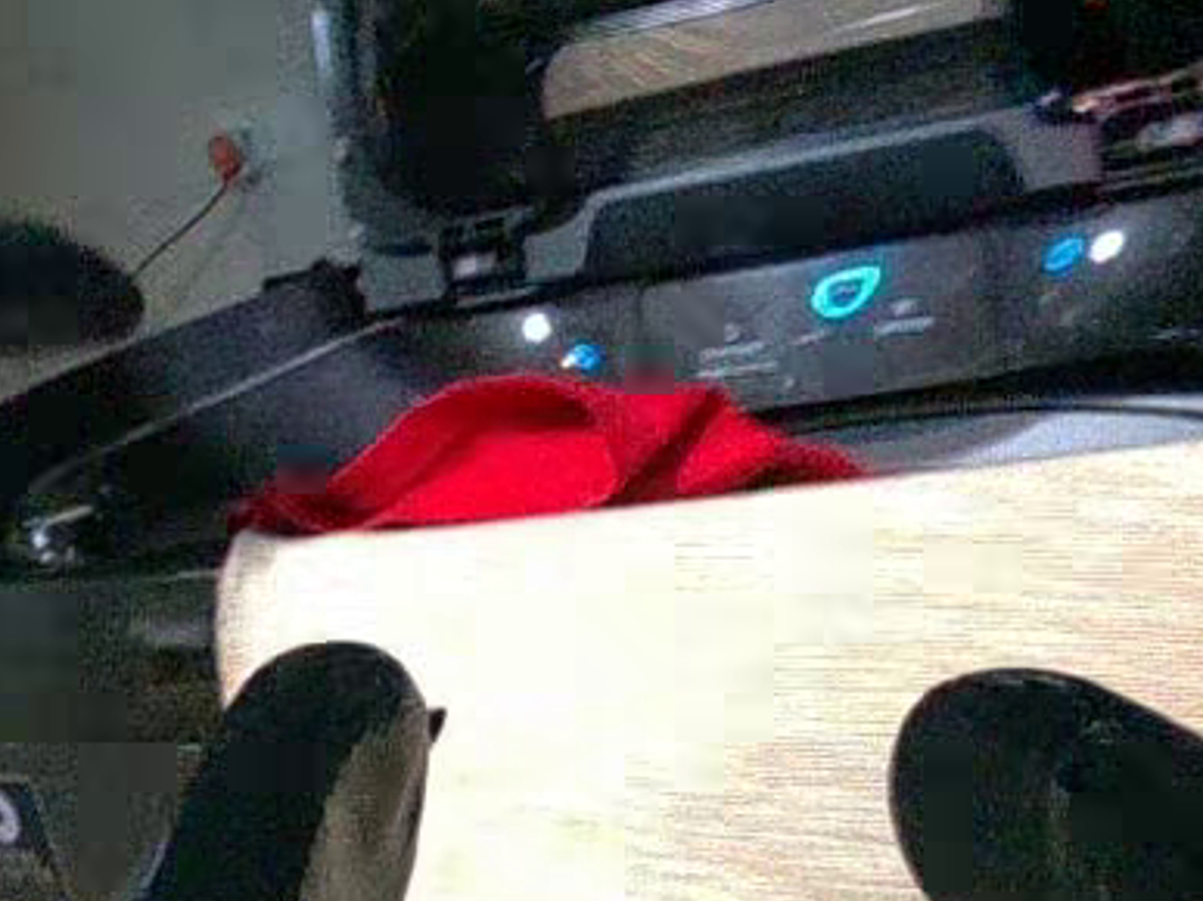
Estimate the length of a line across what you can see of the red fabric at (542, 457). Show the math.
Actual size ~ 3.5 cm
Edges: (533, 375), (548, 511)
Size in the image = sqrt((548 - 533)**2 + (511 - 375)**2) = 137 px
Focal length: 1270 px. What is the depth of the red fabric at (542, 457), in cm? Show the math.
Distance from the camera = focal length * actual size / size in the image = 1270 * 3.5 / 137 = 32.4 cm
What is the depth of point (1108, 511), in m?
0.248
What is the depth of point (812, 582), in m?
0.274
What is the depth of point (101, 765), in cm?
37.6
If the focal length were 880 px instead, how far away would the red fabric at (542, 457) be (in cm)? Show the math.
Distance from the camera = focal length * actual size / size in the image = 880 * 3.5 / 137 = 22.5 cm
